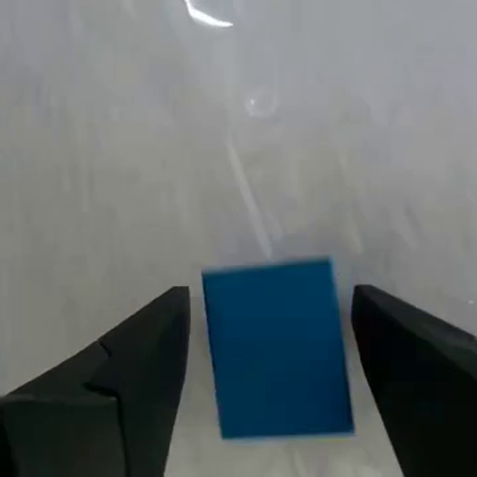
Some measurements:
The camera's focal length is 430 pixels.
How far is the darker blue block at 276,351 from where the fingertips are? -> 0.8 in
